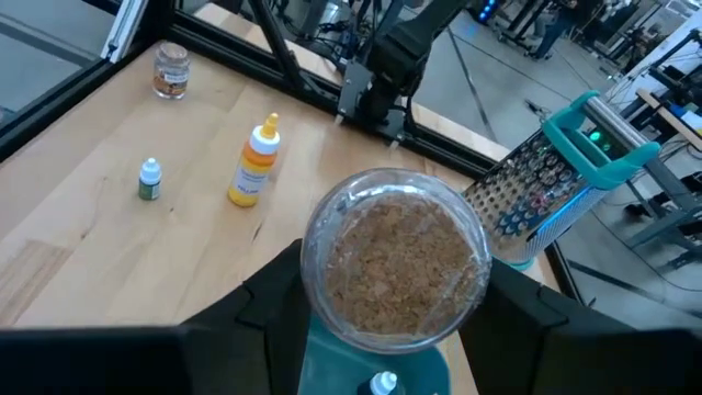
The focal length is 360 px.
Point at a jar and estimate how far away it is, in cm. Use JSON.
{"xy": [171, 64], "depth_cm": 43.3}
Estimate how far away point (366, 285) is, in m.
0.070
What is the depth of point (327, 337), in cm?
33.8
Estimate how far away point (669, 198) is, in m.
2.644
